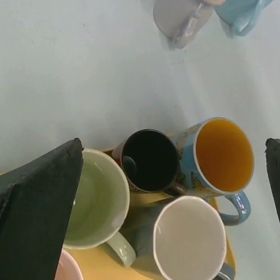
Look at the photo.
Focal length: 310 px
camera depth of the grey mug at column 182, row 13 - 468 mm.
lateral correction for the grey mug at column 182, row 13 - Right.
